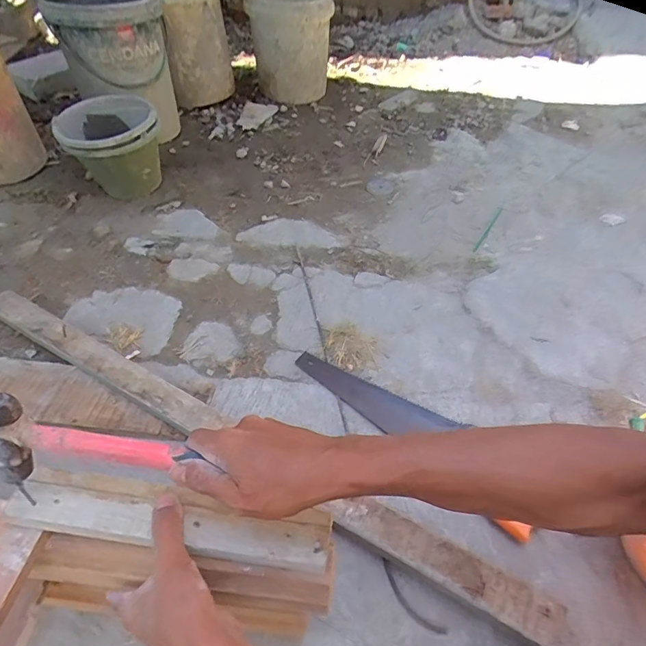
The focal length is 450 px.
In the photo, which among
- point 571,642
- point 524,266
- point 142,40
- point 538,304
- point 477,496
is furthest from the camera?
point 142,40

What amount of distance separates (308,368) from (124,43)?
0.969 meters

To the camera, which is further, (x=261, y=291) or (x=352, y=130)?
(x=352, y=130)

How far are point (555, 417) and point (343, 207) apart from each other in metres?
0.738

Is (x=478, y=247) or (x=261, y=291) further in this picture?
(x=478, y=247)

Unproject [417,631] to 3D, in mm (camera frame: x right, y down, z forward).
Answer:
(125, 407, 567)

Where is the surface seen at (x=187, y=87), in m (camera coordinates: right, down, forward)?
(-0.427, -0.745, 1.471)

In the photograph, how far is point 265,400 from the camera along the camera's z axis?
0.813 m

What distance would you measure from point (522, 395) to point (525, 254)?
1.496 ft

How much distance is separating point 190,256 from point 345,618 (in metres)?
0.801

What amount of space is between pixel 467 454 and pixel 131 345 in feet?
2.375

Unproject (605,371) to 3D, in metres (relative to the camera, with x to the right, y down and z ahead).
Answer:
(0.539, 0.093, 0.816)

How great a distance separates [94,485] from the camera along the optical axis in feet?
1.428

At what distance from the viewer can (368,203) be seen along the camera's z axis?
1263 mm

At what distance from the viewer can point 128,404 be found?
30.78 inches

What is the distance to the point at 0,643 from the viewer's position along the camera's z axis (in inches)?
18.18

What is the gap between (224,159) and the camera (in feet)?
4.436

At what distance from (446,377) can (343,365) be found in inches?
7.82

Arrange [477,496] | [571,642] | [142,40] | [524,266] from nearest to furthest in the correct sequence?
[477,496] < [571,642] < [524,266] < [142,40]

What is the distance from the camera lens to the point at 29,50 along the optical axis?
1.663 metres

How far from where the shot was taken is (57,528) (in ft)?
1.367

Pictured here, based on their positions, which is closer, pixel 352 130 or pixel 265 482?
pixel 265 482

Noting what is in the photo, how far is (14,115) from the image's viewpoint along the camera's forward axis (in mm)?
1198
